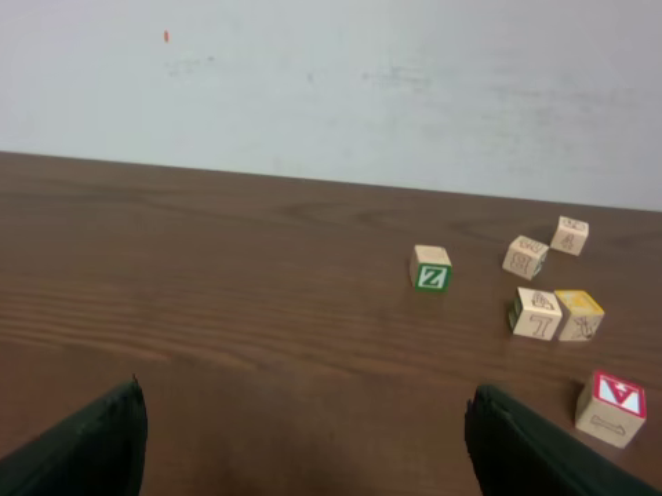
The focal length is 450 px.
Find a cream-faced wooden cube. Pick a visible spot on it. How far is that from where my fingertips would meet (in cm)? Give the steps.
Where the fingertips would meet: pixel (303, 406), depth: about 9.5 cm
Cream-faced wooden cube: pixel (610, 412), depth: about 27.7 cm
Ahead = object depth - fingertip depth = 27.7 - 9.5 = 18.2 cm
Right of the fingertips: about 19.0 cm
Down from the fingertips: about 6.9 cm
Straight-line distance = sqrt(ahead^2 + right^2 + down^2) = sqrt(18.2^2 + 19.0^2 + 6.9^2) = 27.2 cm
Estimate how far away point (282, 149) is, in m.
0.592
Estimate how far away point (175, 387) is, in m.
0.296
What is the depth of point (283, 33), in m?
0.520
